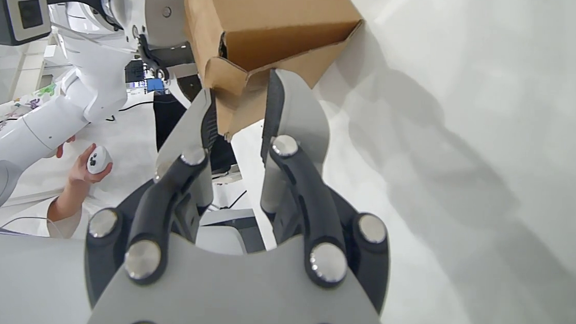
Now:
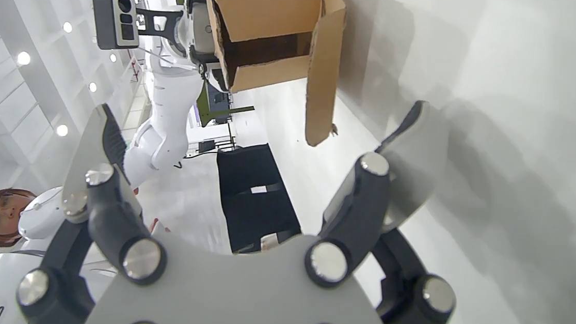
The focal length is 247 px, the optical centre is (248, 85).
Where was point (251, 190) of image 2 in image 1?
hidden
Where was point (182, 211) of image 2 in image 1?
[117, 151]
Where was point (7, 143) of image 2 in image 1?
out of view
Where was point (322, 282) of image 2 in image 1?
on the gripper
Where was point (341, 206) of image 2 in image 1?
on the gripper
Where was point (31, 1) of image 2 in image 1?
out of view
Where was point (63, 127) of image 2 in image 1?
out of view
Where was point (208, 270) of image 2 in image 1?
on the gripper
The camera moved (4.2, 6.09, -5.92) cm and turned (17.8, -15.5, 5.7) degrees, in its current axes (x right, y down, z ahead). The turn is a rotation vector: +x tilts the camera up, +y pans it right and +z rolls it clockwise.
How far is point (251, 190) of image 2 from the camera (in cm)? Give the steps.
Same point in image 1: hidden, so can't triangulate
Depth ≈ 86.8 cm
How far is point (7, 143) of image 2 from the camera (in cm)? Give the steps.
Same point in image 1: out of view, so can't triangulate
Depth ≈ 410.0 cm
